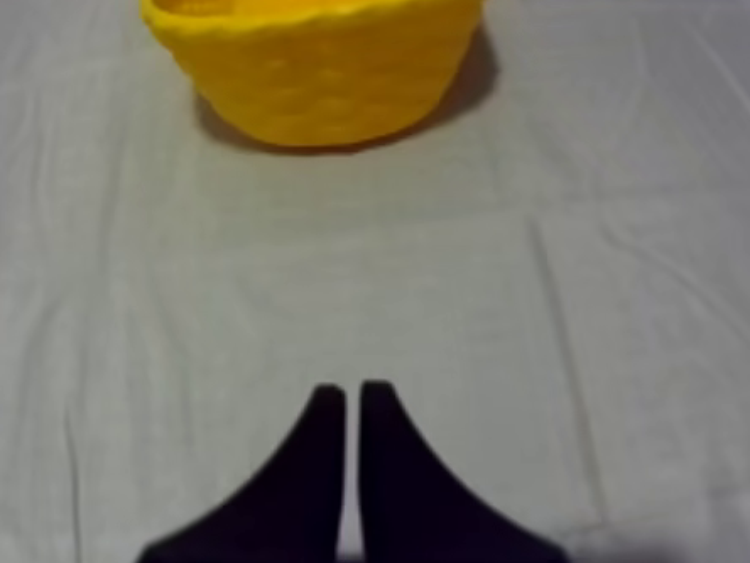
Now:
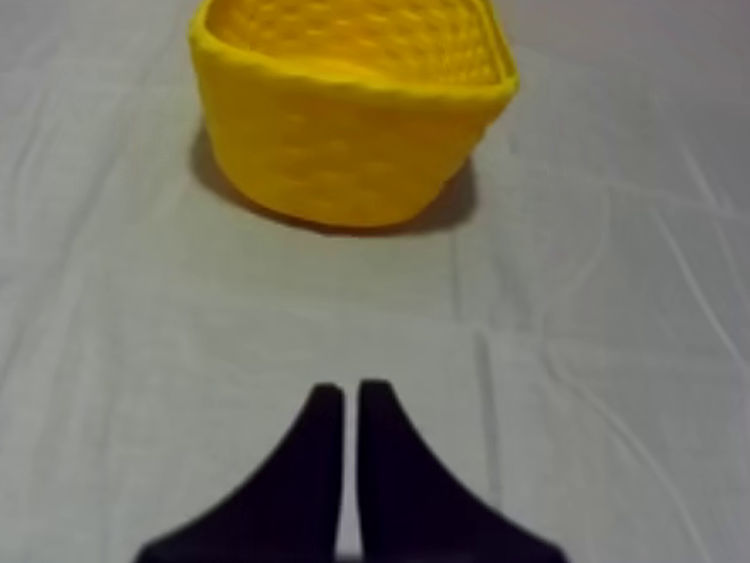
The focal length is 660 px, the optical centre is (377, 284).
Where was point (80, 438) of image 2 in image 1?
[168, 440]
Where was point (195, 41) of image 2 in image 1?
[149, 20]
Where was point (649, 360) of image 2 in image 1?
[710, 200]
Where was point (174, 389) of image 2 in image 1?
[241, 364]
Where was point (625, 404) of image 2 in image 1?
[693, 256]
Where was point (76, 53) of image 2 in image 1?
[55, 42]
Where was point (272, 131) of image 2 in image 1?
[258, 80]
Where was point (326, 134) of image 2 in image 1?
[312, 67]
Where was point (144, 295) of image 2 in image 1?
[188, 276]
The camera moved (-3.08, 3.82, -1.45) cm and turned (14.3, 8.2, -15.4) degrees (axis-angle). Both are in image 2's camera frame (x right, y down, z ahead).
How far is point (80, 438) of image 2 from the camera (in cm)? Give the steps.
Same point in image 1: (168, 440)
Lens distortion: too large to triangulate
Depth by eye ~ 26.7 cm
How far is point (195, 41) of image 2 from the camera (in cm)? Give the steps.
Same point in image 1: (149, 20)
Lens distortion: too large to triangulate
Depth by eye ~ 30.9 cm
